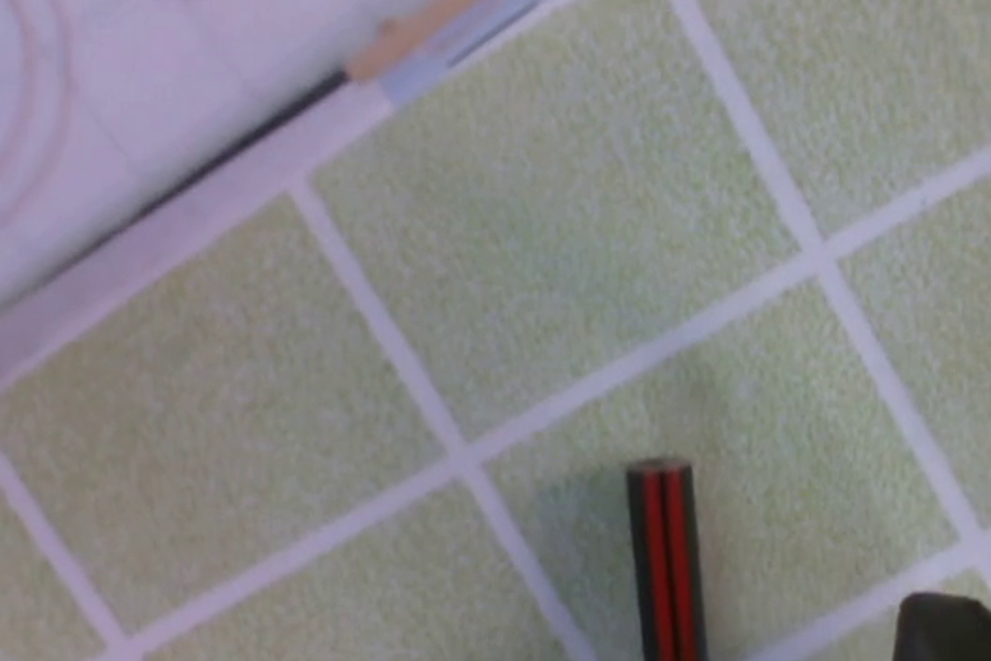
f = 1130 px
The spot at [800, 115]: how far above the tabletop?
around 0.0 inches

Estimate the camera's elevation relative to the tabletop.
around 5.2 inches

